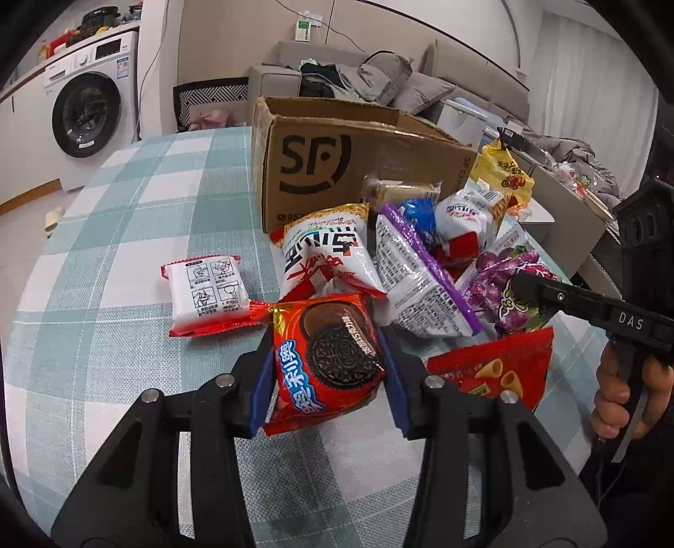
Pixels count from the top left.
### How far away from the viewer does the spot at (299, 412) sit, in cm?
Approximately 8.8 cm.

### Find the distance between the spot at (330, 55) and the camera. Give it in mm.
Somewhere near 1445 mm.

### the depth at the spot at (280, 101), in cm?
Its depth is about 28.3 cm.

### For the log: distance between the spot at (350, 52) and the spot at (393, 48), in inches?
I get 19.7 in.

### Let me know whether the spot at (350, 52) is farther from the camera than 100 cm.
Yep.

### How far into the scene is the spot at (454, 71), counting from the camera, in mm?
Estimated at 1840 mm.

